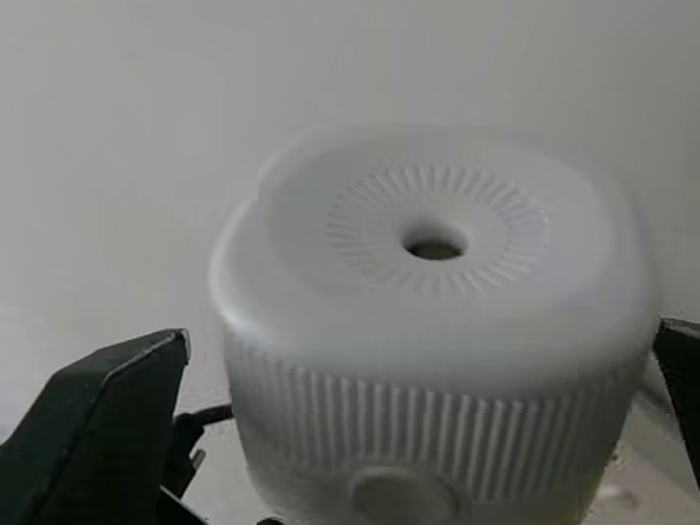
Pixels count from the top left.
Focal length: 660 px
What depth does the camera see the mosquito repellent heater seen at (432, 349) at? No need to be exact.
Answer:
Approximately 0.07 m.
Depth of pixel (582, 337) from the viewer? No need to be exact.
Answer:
Approximately 0.07 m.
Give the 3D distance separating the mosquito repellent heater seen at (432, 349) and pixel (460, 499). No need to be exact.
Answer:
Approximately 0.02 m.
